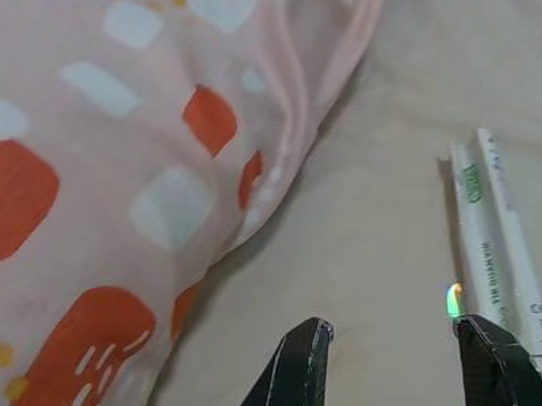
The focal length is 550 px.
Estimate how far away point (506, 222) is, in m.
0.254
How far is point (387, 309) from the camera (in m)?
0.244
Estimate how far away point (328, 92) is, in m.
0.277
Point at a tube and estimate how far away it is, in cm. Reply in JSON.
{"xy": [498, 247], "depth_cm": 24.9}
